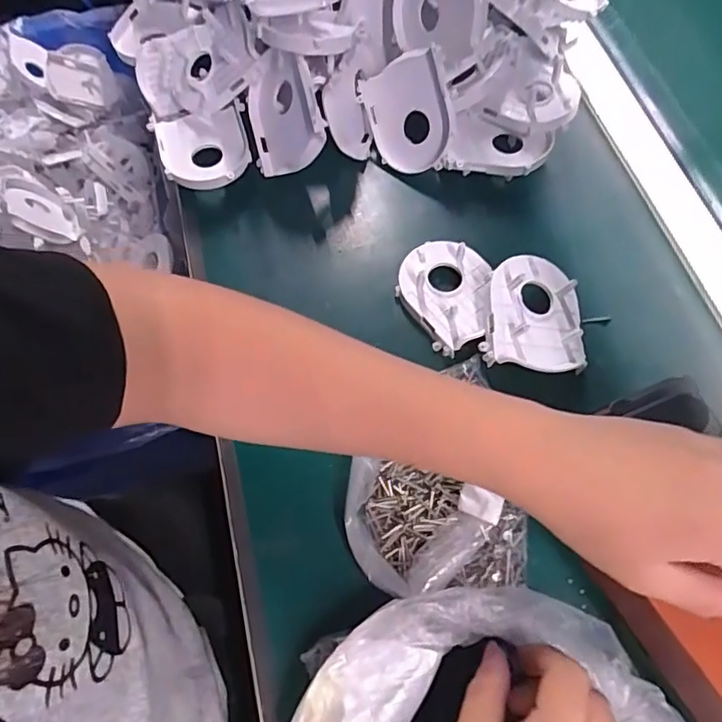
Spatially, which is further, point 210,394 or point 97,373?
point 210,394

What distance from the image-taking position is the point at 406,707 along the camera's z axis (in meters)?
0.26

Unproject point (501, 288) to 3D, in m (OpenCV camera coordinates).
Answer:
(0.091, -0.047, 0.357)

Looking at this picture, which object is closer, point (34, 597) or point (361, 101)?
point (34, 597)

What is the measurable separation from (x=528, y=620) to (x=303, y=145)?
1.096 ft

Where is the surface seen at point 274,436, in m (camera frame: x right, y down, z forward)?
(-0.045, 0.039, 0.284)

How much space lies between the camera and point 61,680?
0.682 feet

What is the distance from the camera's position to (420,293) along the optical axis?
1.234ft

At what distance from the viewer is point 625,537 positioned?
0.752 ft

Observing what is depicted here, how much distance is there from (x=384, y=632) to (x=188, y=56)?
41.9cm

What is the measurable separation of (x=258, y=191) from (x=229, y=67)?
3.44 inches

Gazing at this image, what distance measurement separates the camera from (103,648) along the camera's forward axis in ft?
0.77

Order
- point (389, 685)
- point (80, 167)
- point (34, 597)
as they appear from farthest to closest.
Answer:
point (80, 167)
point (389, 685)
point (34, 597)

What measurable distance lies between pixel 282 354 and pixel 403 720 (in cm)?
18.3

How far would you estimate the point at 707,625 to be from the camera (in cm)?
23.7

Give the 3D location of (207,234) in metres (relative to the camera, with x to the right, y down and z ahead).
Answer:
(-0.121, -0.100, 0.433)

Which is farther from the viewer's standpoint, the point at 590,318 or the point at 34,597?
the point at 590,318

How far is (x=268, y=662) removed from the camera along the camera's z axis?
29.0 centimetres

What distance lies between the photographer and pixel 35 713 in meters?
0.20

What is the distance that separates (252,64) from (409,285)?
19.6 cm

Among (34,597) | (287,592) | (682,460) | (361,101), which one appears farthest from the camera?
(361,101)

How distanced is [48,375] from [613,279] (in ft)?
1.15

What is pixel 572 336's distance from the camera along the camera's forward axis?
35.3cm
